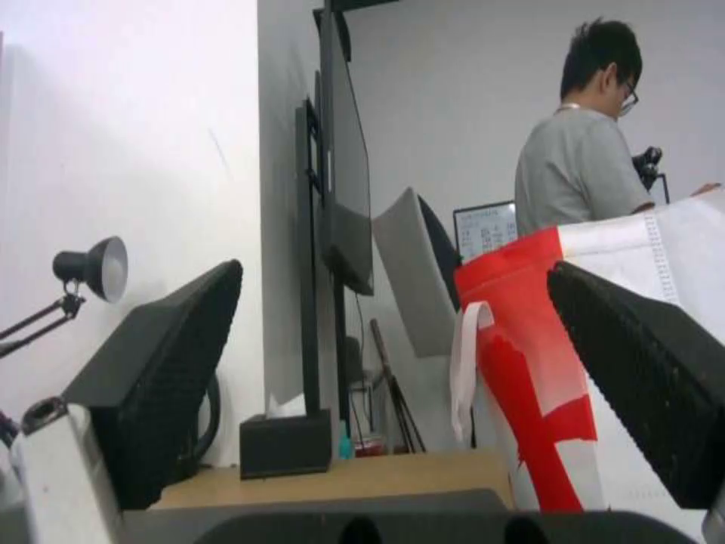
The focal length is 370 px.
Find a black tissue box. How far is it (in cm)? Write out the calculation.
Pixel: (280, 446)
Endpoints: (239, 448), (330, 440)
Size in pixels = √((330 − 239)² + (448 − 440)²) = 91 px
Real size ≈ 21.0 cm
Depth = focal length × real size / size in pixels = 370 × 21.0 / 91 = 85.4 cm
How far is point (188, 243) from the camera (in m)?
1.065
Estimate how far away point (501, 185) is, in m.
3.368
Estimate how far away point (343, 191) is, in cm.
111.9
